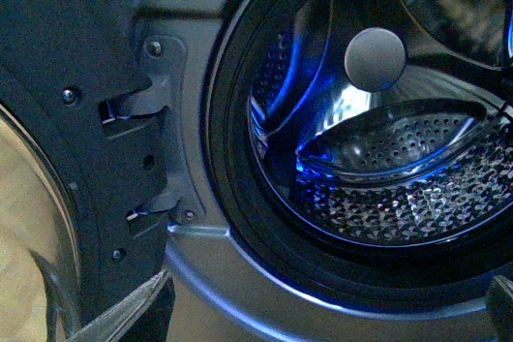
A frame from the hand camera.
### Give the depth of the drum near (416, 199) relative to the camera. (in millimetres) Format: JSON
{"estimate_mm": 604}

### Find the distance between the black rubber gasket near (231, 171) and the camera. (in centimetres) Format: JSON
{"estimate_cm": 35.0}

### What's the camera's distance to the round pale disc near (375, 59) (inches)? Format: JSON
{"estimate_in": 28.1}

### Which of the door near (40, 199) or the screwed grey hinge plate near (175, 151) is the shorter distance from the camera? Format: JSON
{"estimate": "door"}

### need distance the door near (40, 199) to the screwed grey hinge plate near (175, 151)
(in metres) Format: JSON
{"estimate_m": 0.126}

